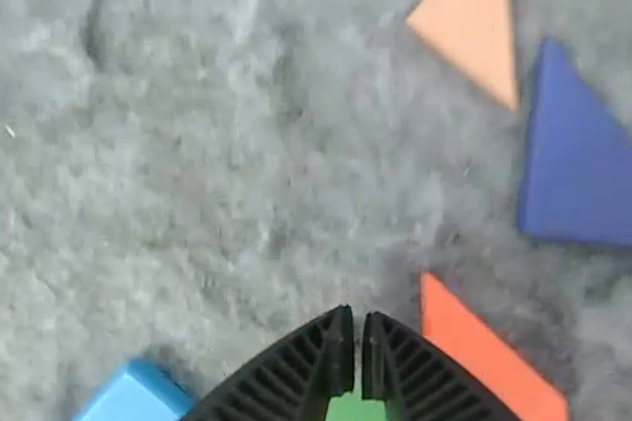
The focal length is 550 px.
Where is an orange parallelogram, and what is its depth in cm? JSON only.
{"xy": [494, 367], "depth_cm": 13.7}
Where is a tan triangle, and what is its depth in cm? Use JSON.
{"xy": [472, 17], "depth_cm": 13.2}
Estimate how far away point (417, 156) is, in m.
0.142
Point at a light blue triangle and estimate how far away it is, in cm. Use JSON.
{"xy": [111, 417], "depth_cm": 13.5}
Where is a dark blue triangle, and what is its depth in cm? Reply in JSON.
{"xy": [587, 169], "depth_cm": 13.5}
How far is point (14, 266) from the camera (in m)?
0.142
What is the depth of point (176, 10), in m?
0.139
